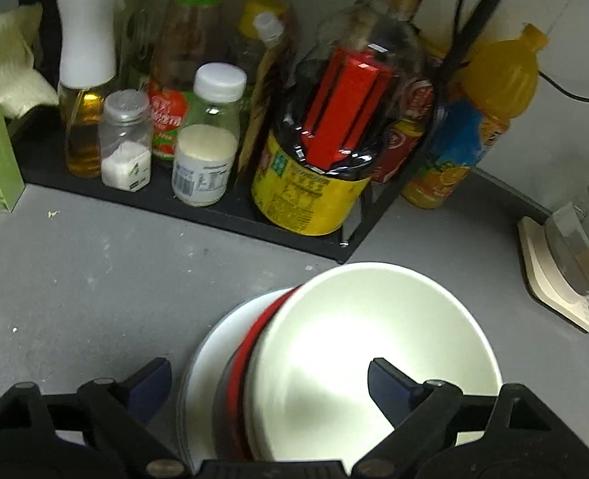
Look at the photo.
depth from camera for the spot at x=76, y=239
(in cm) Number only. 28.2
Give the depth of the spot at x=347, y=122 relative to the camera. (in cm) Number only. 24.1
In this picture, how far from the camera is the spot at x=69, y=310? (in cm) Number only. 24.6
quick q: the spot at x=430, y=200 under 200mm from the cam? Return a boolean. False
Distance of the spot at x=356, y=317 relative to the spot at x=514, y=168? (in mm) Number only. 456
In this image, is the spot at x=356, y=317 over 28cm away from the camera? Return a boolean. False
